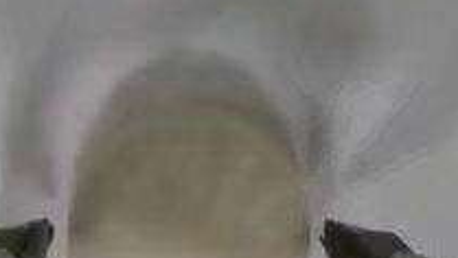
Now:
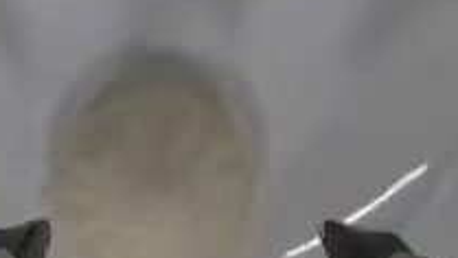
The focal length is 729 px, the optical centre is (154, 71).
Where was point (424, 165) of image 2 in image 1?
out of view
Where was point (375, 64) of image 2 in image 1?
out of view
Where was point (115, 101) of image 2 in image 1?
out of view
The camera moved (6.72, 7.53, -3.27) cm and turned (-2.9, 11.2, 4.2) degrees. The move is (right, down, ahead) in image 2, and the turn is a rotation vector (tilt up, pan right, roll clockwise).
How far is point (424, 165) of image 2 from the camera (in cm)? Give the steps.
In image 1: out of view, so can't triangulate
Estimated depth ~ 32.1 cm
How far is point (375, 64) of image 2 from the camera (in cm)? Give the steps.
In image 1: out of view, so can't triangulate
Estimated depth ~ 31.8 cm
